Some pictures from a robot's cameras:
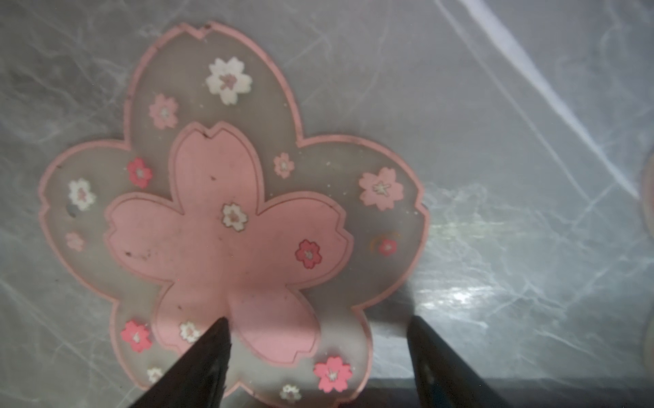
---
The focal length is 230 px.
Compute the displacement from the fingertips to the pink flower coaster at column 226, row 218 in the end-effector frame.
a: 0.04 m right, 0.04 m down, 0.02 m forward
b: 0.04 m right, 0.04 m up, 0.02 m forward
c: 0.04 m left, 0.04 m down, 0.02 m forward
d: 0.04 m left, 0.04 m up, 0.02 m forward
d: 0.04 m left, 0.04 m up, 0.02 m forward
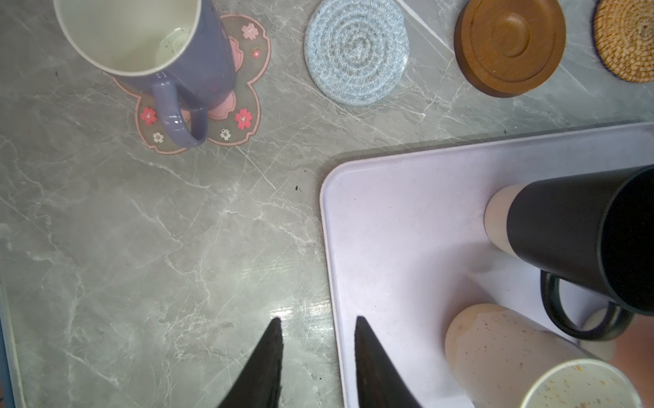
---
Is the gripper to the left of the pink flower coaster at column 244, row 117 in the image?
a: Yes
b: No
b: No
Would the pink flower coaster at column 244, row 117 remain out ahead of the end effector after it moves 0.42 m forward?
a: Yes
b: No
b: No
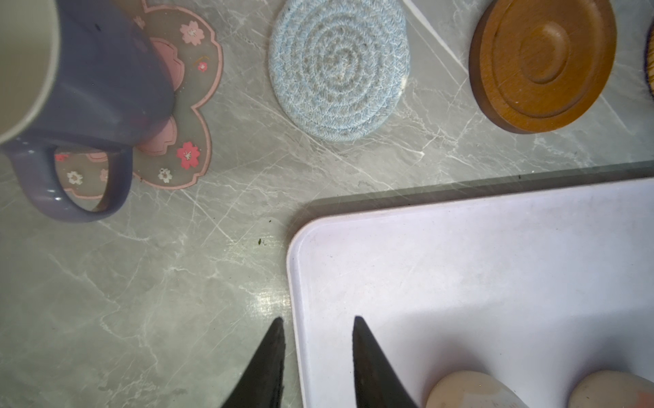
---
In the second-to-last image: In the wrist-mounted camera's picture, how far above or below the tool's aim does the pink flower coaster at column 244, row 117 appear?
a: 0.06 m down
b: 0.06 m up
b: 0.06 m up
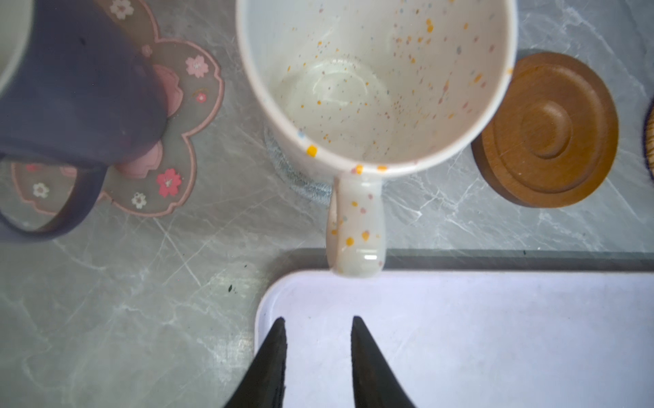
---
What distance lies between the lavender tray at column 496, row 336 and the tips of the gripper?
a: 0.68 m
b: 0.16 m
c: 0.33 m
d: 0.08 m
b: 0.16 m
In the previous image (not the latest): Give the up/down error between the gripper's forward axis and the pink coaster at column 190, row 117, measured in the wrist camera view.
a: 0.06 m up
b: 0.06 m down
a: 0.06 m up
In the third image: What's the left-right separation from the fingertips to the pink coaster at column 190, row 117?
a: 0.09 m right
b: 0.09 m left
b: 0.09 m left
